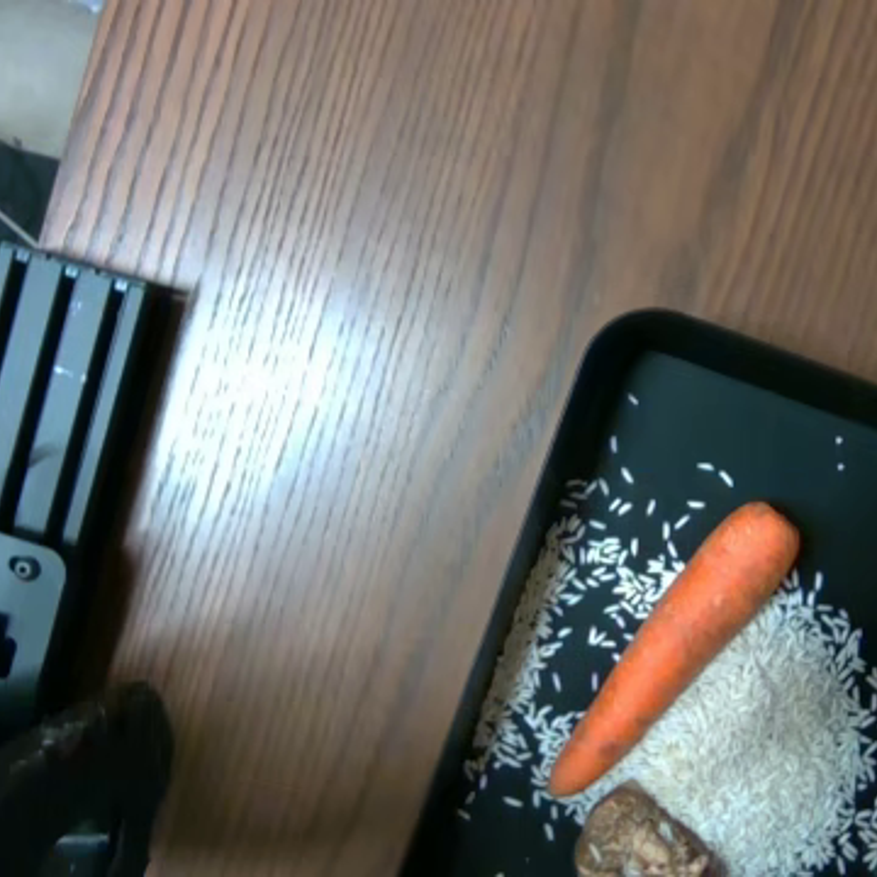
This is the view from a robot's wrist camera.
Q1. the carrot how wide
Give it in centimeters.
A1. 2.6 centimetres

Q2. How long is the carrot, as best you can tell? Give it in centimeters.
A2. 13.5 centimetres

